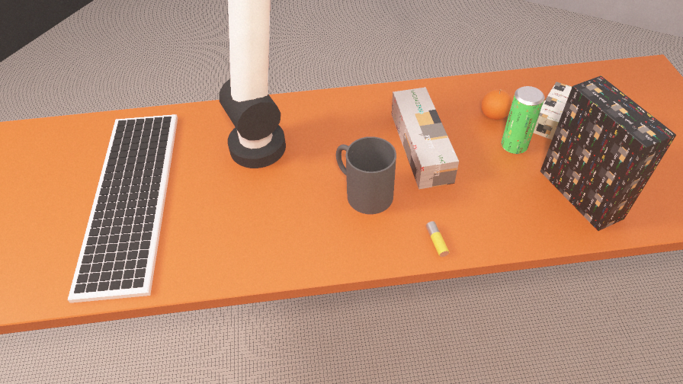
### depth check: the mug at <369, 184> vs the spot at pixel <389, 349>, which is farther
The spot at pixel <389, 349>.

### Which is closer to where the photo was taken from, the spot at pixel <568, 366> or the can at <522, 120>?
The can at <522, 120>.

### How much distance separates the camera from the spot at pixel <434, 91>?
47.3 inches.

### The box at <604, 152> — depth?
34.0 inches.

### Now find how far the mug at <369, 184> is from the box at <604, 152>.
15.0 inches.

